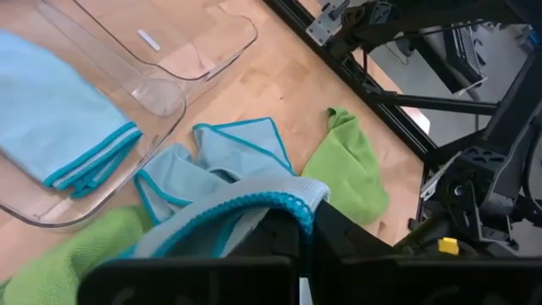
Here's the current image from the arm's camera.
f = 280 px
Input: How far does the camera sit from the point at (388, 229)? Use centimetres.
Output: Approximately 52.6 centimeters
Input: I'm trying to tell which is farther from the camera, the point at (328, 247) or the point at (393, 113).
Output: The point at (393, 113)
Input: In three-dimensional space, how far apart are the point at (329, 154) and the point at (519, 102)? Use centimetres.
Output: Approximately 27.1 centimeters
